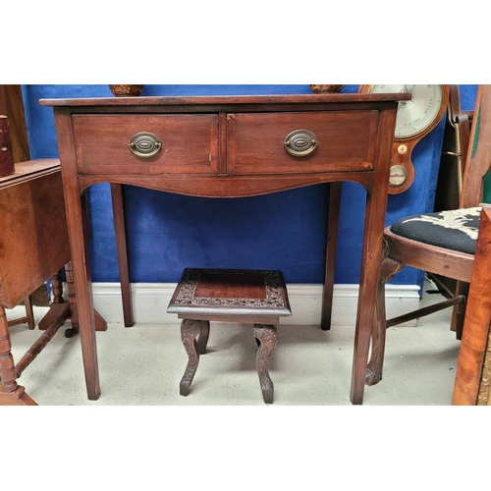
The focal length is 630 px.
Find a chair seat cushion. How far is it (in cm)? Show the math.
Pixel: (442, 229)
Endpoints: (390, 228), (477, 229)
Apparent span = sqrt((477 - 390)**2 + (229 - 228)**2) = 87 px
Real span ~ 22.0 cm
Depth = focal length * real span / apparent span = 630 * 22.0 / 87 = 159.3 cm
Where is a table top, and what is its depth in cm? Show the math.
Pixel: (228, 98)
Endpoints: (39, 101), (410, 95)
Apparent span = sqrt((410 - 39)**2 + (101 - 95)**2) = 371 px
Real span ~ 85.4 cm
Depth = focal length * real span / apparent span = 630 * 85.4 / 371 = 145.0 cm
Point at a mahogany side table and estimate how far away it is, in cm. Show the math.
Pixel: (231, 170)
Endpoints: (63, 164), (387, 179)
Apparent span = sqrt((387 - 63)**2 + (179 - 164)**2) = 324 px
Real span ~ 76.6 cm
Depth = focal length * real span / apparent span = 630 * 76.6 / 324 = 148.9 cm
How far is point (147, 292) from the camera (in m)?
2.072
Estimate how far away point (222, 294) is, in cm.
168.5
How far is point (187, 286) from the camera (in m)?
1.730
